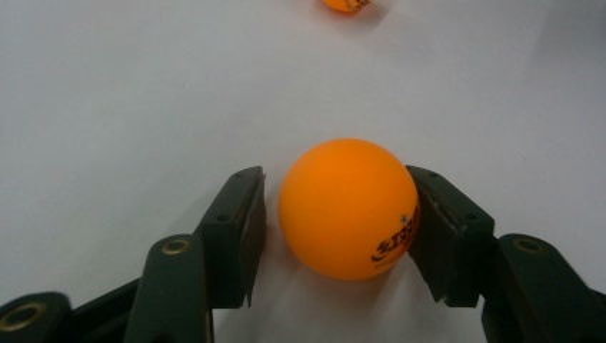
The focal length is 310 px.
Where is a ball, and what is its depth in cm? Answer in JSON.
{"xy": [348, 203], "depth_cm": 6.2}
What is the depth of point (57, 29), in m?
0.15
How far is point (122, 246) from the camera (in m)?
0.10
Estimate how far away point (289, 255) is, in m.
0.10
